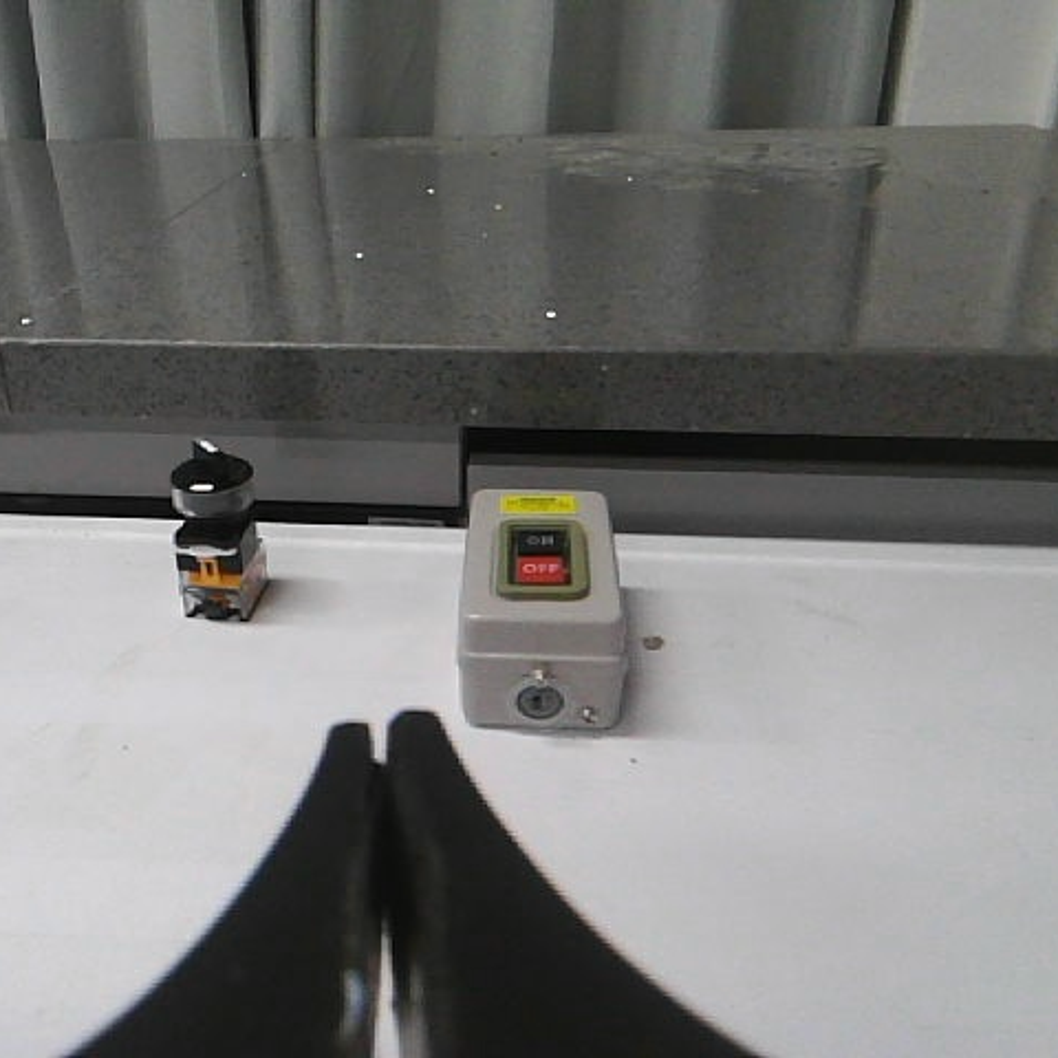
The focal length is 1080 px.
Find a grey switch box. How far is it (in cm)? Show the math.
Position in the image: (541, 594)
Edge pixels: (461, 609), (622, 609)
Span in the image = 622 - 461 = 161 px
Physical span ≈ 5.5 cm
Depth = focal length × physical span / span in the image = 1080 × 5.5 / 161 = 36.9 cm
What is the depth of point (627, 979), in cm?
6.8
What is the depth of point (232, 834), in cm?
36.0
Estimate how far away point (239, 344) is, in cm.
50.3
